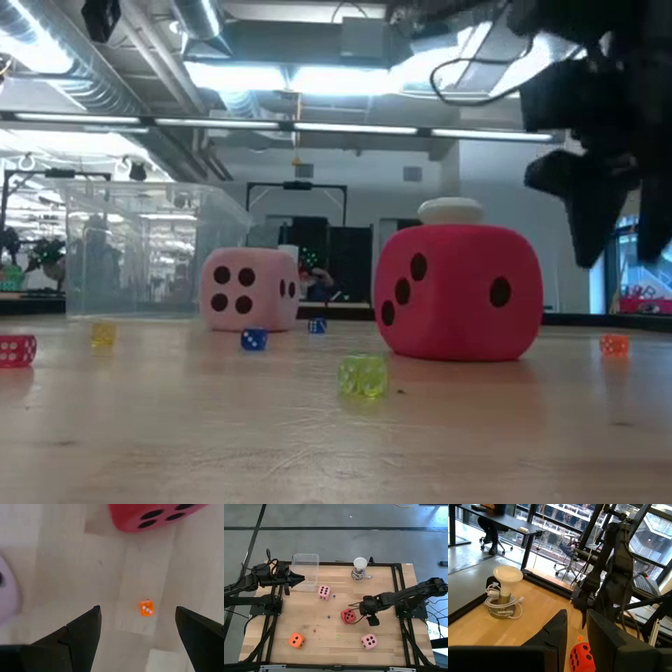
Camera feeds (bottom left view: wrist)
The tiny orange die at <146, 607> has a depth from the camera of 16.3 centimetres.
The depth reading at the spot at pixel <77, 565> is 16.3 centimetres.
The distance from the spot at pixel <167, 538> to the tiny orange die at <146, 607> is 7.6 centimetres.
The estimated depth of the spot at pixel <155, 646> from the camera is 17.0 centimetres.
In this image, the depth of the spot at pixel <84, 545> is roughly 16.0 centimetres.
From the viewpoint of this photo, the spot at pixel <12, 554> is 16.8 centimetres away.
